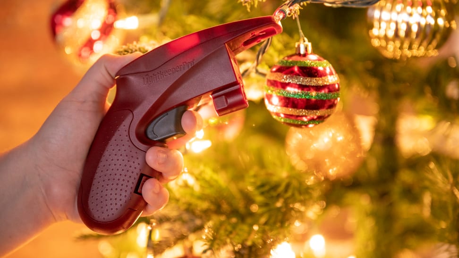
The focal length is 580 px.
(1) Give me the longest visible dimension of the red plastic housing.
(A) 208 millimetres (B) 105 millimetres
Solution: (A)
(2) open gripper how much for the red and green glitter ornament at x=302, y=88?
(A) 22 millimetres (B) 34 millimetres (C) 54 millimetres (D) 86 millimetres
Solution: (C)
(3) Give the depth of the red plastic housing relative to the camera.
(A) 254 millimetres (B) 439 millimetres (C) 759 millimetres (D) 147 millimetres
Solution: (B)
